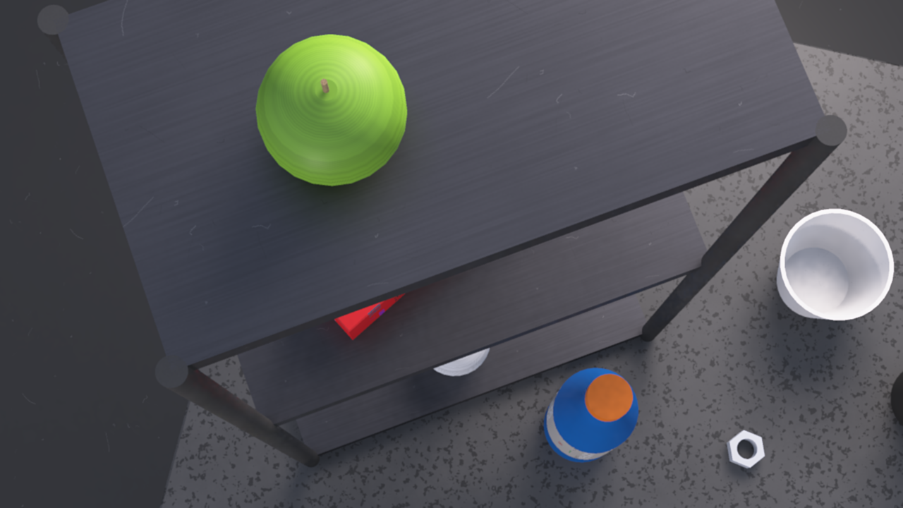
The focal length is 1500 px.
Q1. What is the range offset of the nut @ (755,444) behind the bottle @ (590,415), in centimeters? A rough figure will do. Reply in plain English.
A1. The additional distance from the camera to the nut @ (755,444), beyond the bottle @ (590,415), is 19cm.

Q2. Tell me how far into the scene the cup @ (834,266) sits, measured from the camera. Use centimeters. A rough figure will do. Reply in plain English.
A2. The camera sees the cup @ (834,266) at a depth of 123cm.

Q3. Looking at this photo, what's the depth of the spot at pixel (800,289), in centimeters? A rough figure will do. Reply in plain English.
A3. Looking through the camera, the spot at pixel (800,289) is about 123cm away.

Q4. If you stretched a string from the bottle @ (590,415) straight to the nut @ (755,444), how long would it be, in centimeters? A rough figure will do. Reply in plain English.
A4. Taking depth into account, the bottle @ (590,415) and the nut @ (755,444) are 25cm apart.

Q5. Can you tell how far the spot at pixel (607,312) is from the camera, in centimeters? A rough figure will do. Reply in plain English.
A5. Along the camera's viewing axis, the spot at pixel (607,312) is 121cm out.

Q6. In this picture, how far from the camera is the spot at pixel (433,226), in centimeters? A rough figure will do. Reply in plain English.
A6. The scene depth at the spot at pixel (433,226) is 62cm.

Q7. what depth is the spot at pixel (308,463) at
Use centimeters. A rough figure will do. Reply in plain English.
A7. Seen from the camera, the spot at pixel (308,463) lies at a depth of 116cm.

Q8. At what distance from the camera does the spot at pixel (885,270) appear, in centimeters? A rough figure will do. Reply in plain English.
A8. The camera sees the spot at pixel (885,270) at a depth of 117cm.

